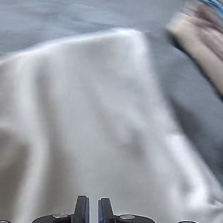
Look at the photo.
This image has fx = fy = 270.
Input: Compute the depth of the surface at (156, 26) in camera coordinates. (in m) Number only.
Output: 0.430
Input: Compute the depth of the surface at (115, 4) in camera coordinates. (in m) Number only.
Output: 0.424
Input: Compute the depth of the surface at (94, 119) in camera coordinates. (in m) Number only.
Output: 0.226
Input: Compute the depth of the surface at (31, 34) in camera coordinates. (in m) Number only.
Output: 0.304
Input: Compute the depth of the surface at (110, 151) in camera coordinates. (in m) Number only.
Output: 0.215
